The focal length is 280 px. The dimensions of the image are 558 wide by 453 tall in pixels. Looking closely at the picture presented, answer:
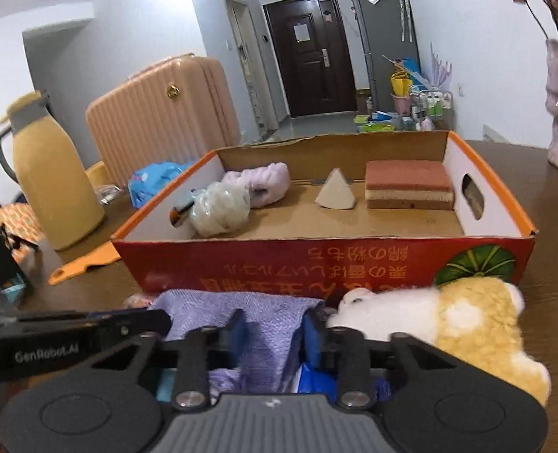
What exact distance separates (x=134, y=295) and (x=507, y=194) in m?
0.335

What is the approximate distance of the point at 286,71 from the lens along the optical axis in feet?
13.743

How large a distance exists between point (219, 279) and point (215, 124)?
0.367 meters

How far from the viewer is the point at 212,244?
18.3 cm

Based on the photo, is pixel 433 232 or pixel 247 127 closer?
pixel 433 232

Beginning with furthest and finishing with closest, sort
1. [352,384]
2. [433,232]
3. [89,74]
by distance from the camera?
[89,74] > [433,232] > [352,384]

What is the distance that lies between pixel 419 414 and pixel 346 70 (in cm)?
479.6

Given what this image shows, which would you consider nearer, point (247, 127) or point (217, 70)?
point (217, 70)

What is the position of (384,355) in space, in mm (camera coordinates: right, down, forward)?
(35, 41, 80)

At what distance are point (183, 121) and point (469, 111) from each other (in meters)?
1.577

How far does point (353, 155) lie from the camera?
0.346 meters

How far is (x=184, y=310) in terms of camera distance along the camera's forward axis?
16.3cm

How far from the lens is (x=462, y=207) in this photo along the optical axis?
9.62 inches

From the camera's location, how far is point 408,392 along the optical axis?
5.1cm

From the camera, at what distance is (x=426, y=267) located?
150 mm

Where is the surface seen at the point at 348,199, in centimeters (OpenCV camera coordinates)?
(7.9, -3.1, 31.0)

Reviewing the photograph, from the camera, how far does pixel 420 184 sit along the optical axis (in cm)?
26.9

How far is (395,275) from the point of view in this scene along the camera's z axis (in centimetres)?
15.9

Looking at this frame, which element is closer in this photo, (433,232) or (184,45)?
(433,232)

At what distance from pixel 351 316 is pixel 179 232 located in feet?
0.765

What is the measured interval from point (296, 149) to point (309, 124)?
3.906 meters

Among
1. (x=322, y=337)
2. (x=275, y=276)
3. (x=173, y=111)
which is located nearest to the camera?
(x=322, y=337)

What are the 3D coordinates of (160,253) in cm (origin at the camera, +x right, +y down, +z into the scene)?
(-9.2, 2.0, 20.5)
